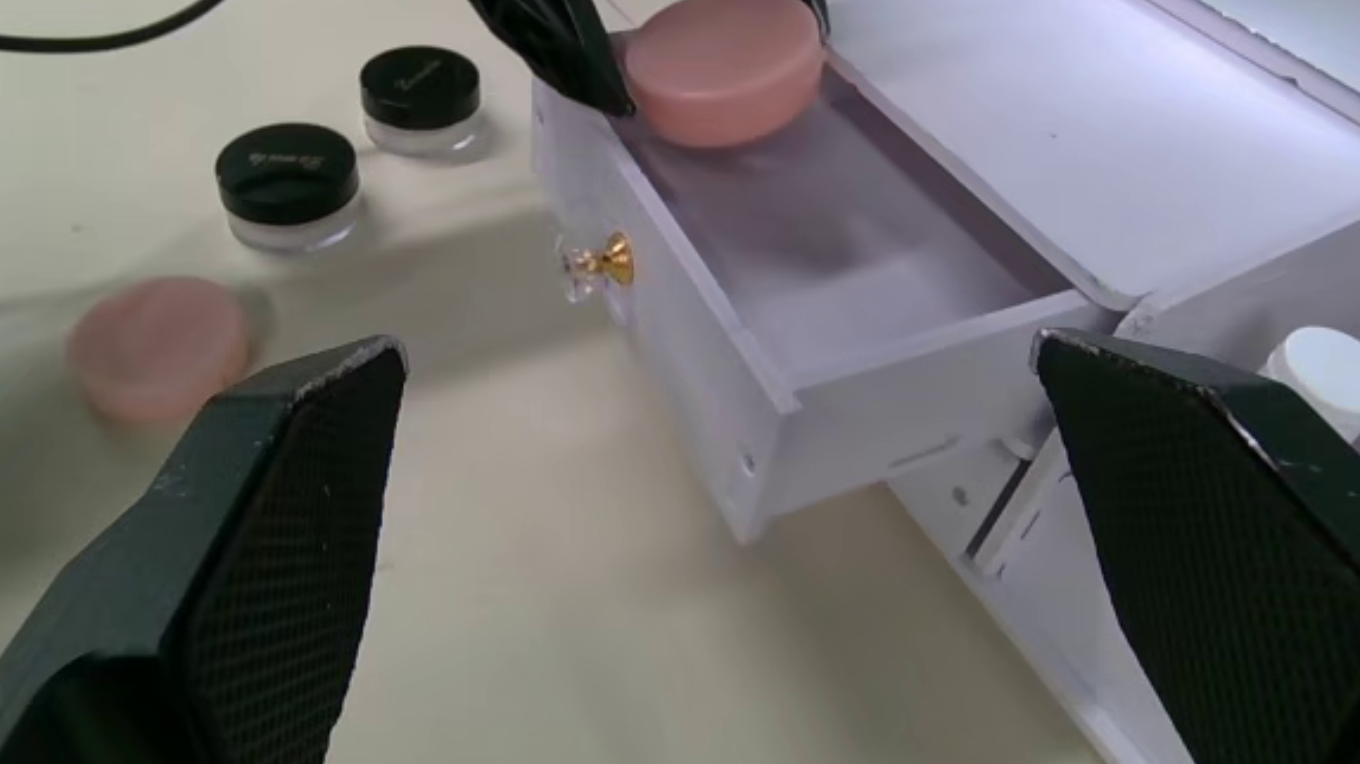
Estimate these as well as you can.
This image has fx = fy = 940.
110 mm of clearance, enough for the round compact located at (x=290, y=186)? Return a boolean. True
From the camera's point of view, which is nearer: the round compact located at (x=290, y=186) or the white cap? The white cap
